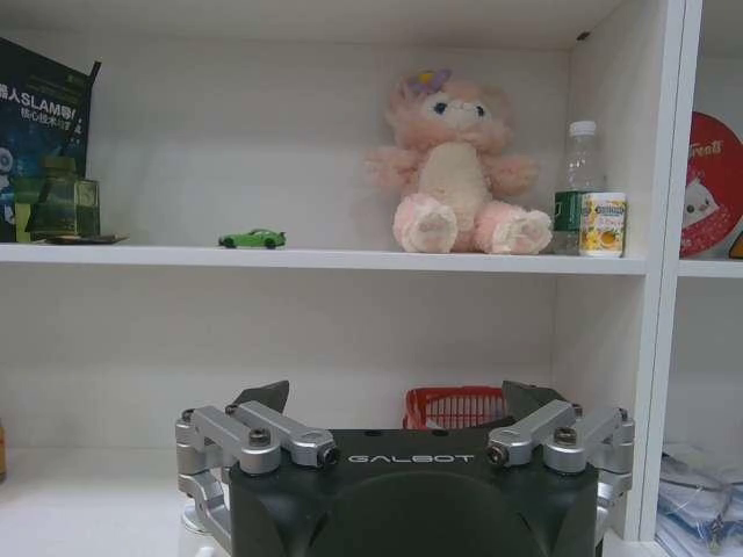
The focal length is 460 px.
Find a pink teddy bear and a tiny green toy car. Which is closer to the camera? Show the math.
Pink teddy bear: pixel (447, 167), depth ~ 62.3 cm
Tiny green toy car: pixel (259, 237), depth ~ 56.3 cm
Compare the depths: 56.3 < 62.3
Answer: tiny green toy car
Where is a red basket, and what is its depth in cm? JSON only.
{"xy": [434, 406], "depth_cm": 76.4}
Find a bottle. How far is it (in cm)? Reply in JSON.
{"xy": [584, 176], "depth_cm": 60.2}
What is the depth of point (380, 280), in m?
0.753
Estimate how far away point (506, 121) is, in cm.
67.9
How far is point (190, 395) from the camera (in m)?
0.763
